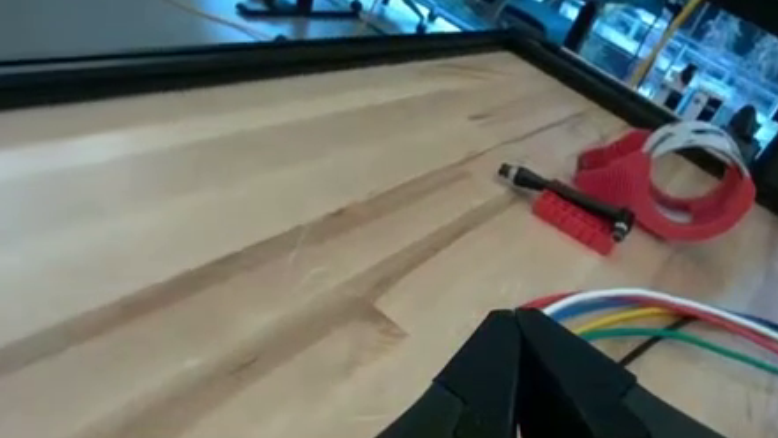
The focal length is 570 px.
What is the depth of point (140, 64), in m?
0.350
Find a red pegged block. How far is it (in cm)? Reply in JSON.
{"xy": [553, 209], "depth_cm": 42.3}
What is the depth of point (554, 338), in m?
0.088
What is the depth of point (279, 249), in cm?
29.6
